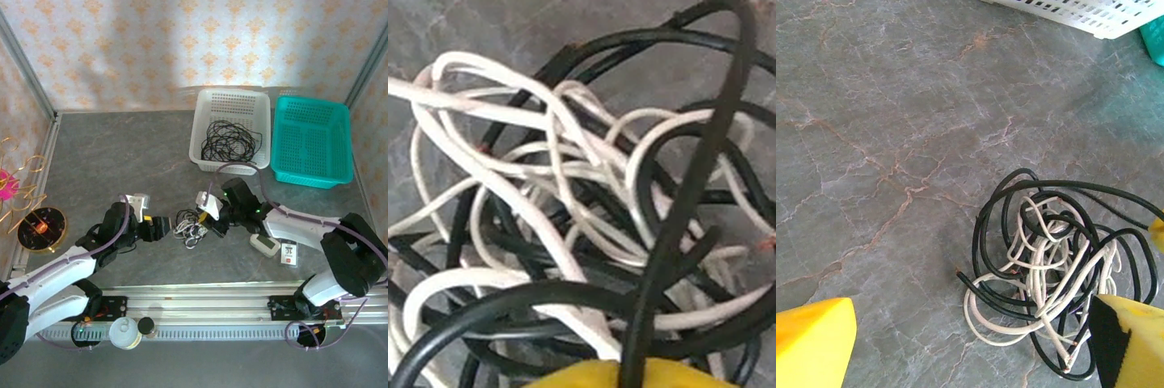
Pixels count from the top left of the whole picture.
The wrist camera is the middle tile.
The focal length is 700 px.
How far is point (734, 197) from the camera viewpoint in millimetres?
159

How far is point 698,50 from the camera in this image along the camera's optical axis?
0.183 m

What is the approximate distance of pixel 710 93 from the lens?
0.179 meters

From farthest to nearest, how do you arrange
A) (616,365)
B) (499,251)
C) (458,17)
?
1. (458,17)
2. (499,251)
3. (616,365)

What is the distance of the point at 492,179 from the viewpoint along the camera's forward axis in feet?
0.418

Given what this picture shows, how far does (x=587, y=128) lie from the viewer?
147mm

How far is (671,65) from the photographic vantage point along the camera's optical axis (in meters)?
0.182

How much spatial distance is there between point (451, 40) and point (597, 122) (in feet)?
0.199

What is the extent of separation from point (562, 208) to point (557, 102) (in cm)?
2.5

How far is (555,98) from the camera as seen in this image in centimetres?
13.8

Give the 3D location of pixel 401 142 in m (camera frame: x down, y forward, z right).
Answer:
(-0.014, 0.182, -0.046)

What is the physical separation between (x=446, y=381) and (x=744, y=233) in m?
0.074

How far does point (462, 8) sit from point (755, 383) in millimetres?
123

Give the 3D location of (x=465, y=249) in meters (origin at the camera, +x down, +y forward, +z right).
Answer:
(0.011, 0.152, -0.024)

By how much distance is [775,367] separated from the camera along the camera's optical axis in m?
0.159

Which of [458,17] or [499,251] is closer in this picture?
[499,251]
